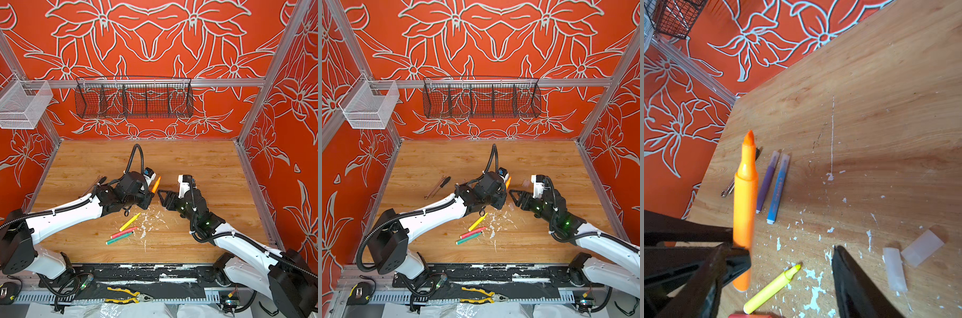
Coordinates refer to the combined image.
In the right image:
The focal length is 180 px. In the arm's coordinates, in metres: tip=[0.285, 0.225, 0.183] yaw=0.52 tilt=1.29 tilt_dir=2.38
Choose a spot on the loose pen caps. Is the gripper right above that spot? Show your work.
Loose pen caps: pixel (896, 268)
Spot straight below the gripper: (887, 282)
Error right in the picture ≈ 0.012 m
Error up in the picture ≈ 0.011 m
Picture right, in the arm's axes = (cos(yaw), sin(yaw)) = (cos(0.52), sin(0.52)) = (0.868, 0.497)
Picture up, in the arm's axes = (-sin(yaw), cos(yaw)) = (-0.497, 0.868)
Move = error right × picture right + error up × picture up = 0.012 × (0.868, 0.497) + 0.011 × (-0.497, 0.868) = (0.005, 0.016) m
New position = tip + move = (0.285, 0.225) + (0.005, 0.016) = (0.290, 0.241) m
Length of the move = √(0.005² + 0.016²) = 0.017 m
Lined up (within 0.02 m)? 0.017 < 0.02, so yes
